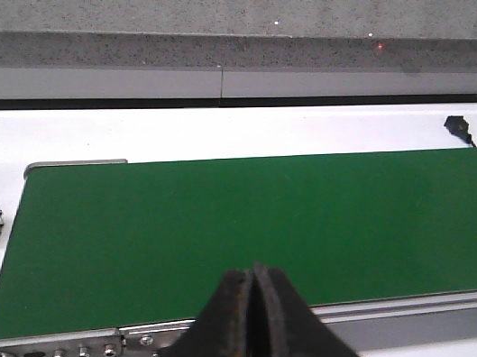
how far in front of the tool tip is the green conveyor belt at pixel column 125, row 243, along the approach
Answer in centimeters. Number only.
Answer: 18.6
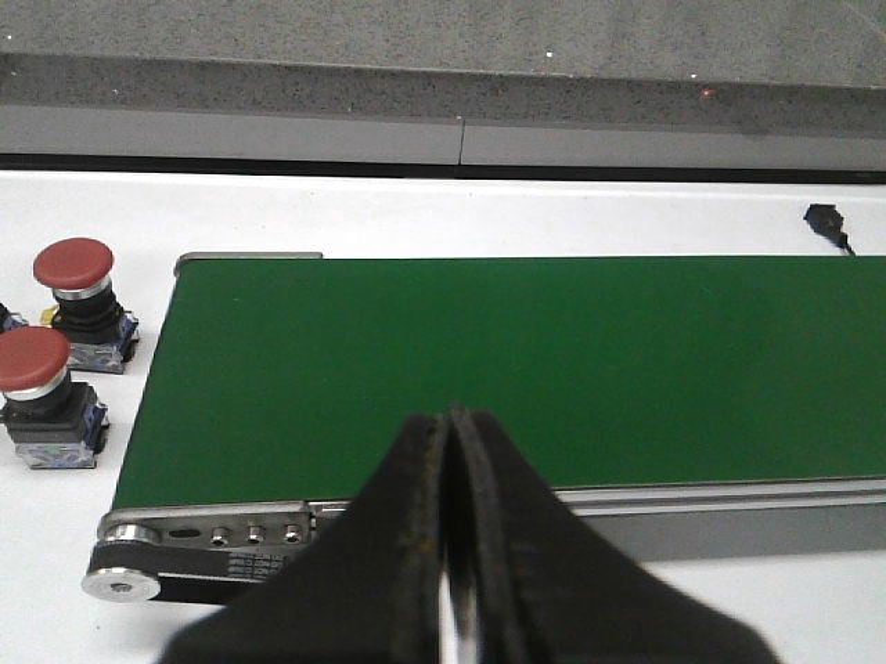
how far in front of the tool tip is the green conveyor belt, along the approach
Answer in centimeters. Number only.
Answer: 21.1
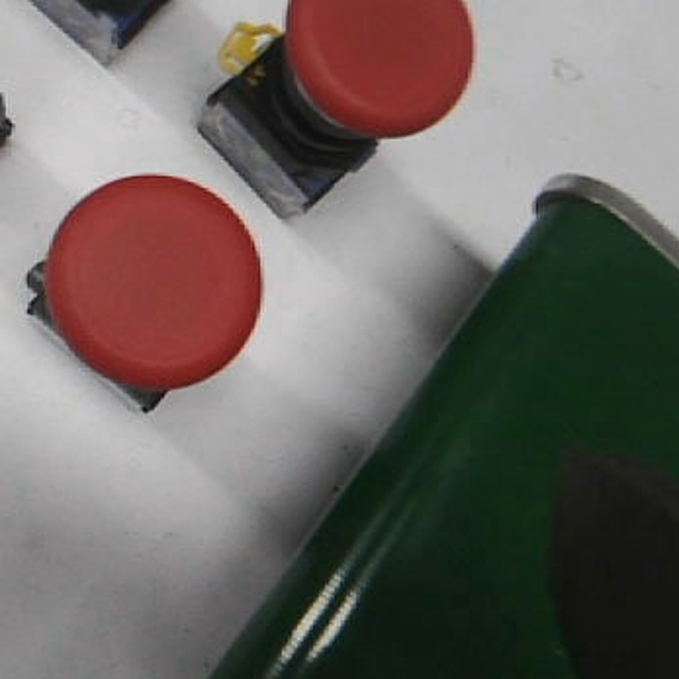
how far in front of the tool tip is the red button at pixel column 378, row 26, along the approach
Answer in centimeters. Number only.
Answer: 9.3
